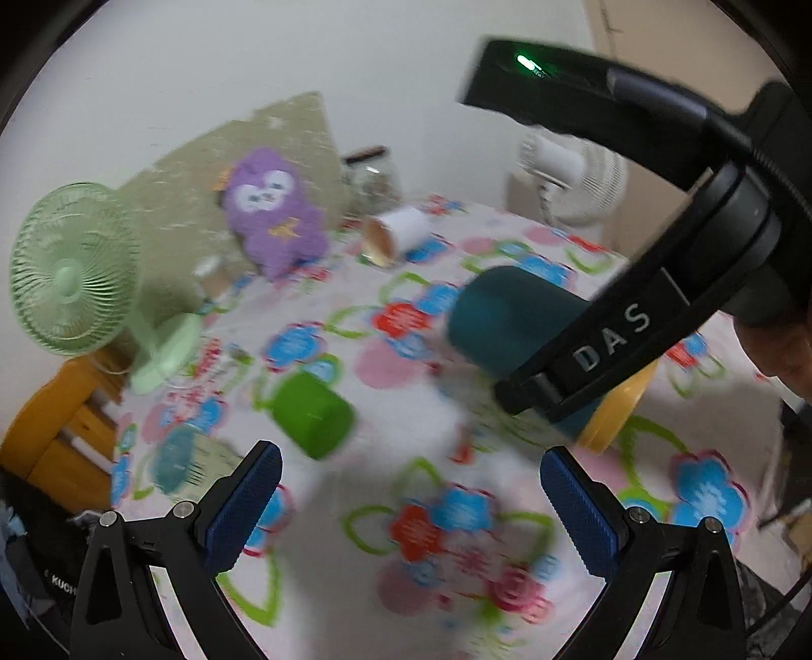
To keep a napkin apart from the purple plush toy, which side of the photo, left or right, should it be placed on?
right
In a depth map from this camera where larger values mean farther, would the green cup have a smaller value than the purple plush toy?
yes
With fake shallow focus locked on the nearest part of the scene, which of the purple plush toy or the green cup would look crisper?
the green cup
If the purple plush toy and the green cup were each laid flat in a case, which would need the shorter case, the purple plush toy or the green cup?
the green cup
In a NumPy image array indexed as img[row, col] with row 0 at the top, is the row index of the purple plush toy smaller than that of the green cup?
yes
